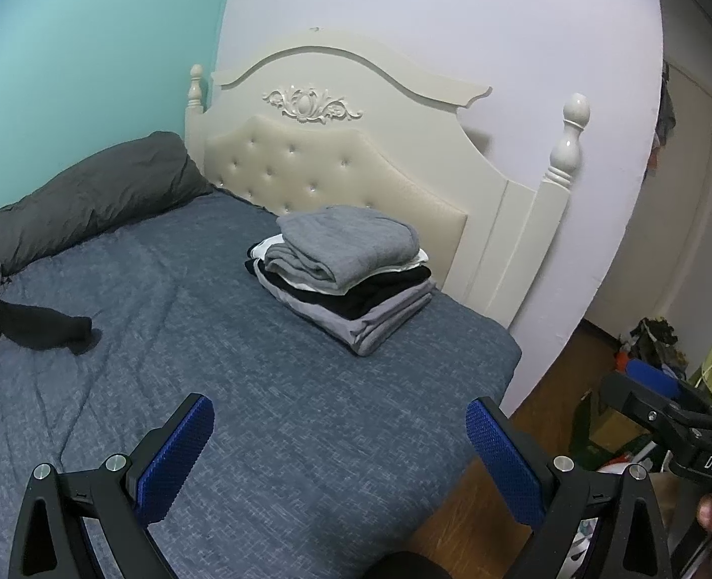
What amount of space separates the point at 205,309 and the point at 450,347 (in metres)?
0.522

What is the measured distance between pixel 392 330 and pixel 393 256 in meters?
0.155

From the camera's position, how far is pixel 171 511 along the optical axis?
27.1 cm

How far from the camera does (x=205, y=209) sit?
3.229ft

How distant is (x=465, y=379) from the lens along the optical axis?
0.539m

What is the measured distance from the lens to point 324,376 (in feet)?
1.692

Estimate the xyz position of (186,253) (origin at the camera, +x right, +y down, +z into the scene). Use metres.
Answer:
(-0.474, -0.107, 0.780)

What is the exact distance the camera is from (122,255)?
0.716 meters

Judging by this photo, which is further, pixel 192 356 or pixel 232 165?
pixel 232 165

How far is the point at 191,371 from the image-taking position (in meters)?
0.481

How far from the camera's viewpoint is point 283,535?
284 mm

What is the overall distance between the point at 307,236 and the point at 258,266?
19.7 centimetres

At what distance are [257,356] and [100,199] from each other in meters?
0.798

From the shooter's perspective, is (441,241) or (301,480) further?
(441,241)

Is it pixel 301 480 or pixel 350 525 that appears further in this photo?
pixel 301 480

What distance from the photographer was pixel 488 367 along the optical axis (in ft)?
1.879

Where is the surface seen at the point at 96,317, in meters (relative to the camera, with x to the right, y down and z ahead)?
(-0.576, 0.055, 0.514)
